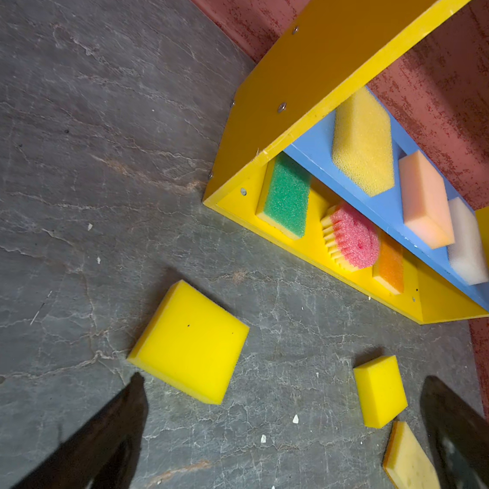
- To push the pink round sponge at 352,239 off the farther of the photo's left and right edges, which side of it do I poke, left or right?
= right
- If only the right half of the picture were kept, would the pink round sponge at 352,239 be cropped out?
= no
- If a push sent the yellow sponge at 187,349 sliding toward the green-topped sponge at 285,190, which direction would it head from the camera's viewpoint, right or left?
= right
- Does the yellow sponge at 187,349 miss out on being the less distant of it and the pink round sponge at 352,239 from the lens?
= no
